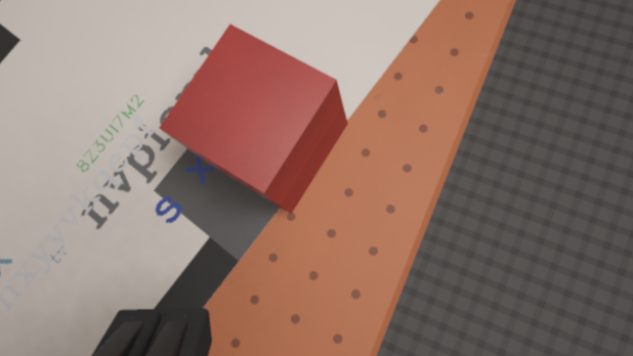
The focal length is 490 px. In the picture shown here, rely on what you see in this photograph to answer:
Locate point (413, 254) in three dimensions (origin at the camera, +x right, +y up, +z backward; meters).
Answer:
(0.032, -0.026, -0.164)

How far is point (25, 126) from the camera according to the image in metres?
0.20

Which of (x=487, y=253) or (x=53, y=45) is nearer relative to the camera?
(x=53, y=45)

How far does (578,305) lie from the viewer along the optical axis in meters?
0.81

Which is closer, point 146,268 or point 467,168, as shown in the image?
point 146,268

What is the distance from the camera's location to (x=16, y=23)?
0.680 ft

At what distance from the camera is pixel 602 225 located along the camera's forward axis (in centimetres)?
83.3

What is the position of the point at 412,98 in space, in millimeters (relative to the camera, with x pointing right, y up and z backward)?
(34, 28, -175)

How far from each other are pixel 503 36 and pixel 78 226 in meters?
0.92

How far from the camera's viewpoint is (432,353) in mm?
827

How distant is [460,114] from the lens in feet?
0.56

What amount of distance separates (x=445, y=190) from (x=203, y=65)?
30.99 inches

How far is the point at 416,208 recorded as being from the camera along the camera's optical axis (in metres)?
0.17

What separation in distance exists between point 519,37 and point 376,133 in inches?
34.46

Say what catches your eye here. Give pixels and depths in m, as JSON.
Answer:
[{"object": "cube", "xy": [259, 117], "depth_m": 0.140}]

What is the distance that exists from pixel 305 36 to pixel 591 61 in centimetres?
89.0

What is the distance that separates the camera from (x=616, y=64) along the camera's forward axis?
89.0 cm
